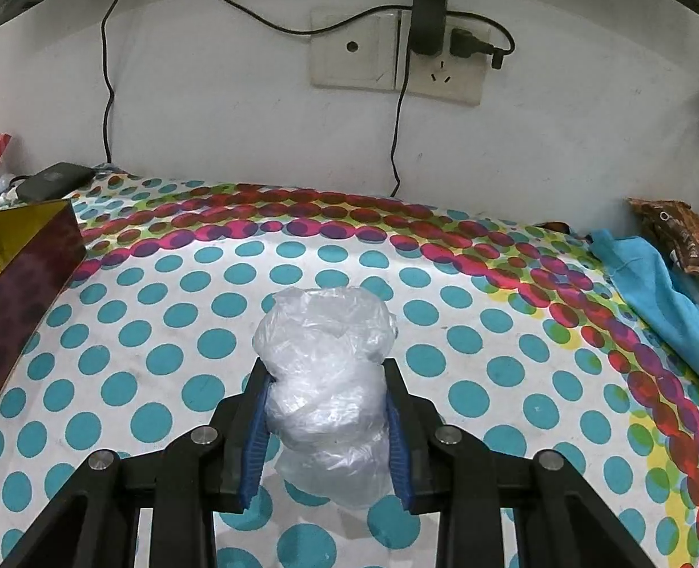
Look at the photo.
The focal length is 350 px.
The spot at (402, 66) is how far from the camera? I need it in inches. I'd say 11.2 inches.
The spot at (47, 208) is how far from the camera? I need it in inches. I'd say 9.0 inches.
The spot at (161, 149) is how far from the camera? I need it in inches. I'd say 14.9 inches.
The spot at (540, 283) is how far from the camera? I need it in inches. I'd say 10.5 inches.
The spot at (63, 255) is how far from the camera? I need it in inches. I'd say 8.7 inches.
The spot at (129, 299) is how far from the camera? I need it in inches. I'd say 8.6 inches.
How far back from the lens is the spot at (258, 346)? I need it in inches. 4.1 inches.
